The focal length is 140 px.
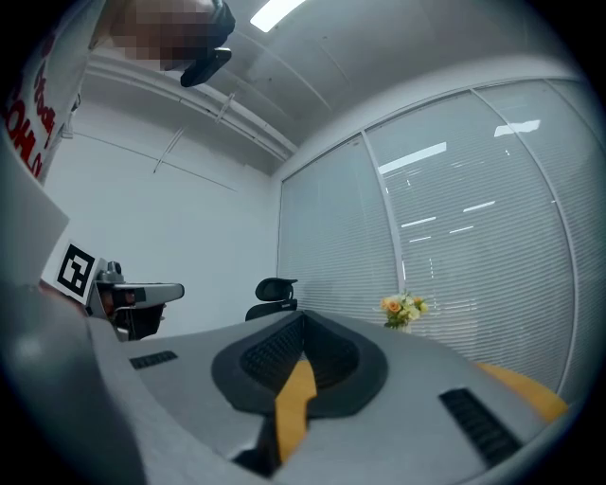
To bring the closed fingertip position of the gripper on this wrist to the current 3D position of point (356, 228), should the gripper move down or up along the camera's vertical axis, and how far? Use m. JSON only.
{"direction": "up", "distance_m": 0.135}

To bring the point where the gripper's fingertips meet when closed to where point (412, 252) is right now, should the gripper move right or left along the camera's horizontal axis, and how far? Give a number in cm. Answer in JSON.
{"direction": "right", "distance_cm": 58.0}

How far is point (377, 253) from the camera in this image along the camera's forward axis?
790 millimetres

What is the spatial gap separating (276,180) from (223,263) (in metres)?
1.21

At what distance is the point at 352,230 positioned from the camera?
931 millimetres

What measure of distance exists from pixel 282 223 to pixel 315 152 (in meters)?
0.82

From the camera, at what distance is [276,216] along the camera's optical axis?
1.56m

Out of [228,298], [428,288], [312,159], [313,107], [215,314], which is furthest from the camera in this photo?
[313,107]

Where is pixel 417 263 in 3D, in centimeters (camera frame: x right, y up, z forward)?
(58.3, -11.7, 62.0)

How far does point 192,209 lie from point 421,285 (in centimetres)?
178.9

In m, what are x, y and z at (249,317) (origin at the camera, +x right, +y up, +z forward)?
(-0.273, -0.388, 0.648)

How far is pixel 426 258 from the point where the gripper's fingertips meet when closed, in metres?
0.80

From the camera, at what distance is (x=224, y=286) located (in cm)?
116.7

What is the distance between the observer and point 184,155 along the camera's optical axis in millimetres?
1127

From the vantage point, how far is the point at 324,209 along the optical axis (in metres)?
1.14

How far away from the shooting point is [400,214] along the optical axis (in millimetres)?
726

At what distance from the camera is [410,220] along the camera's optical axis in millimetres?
681

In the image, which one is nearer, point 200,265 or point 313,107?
point 200,265

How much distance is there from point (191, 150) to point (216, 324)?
1.81m

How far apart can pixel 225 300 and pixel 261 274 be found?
1.461 feet

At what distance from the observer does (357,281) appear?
83.8 cm

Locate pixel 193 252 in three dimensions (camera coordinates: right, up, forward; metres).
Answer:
(-0.949, -0.098, 1.057)

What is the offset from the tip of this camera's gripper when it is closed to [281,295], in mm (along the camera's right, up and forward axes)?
(-132, -289, 763)

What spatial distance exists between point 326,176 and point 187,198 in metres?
1.31

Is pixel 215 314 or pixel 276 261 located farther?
pixel 276 261

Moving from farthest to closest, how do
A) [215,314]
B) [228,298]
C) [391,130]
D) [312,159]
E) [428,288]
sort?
[312,159], [228,298], [215,314], [391,130], [428,288]

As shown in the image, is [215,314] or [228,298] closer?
[215,314]
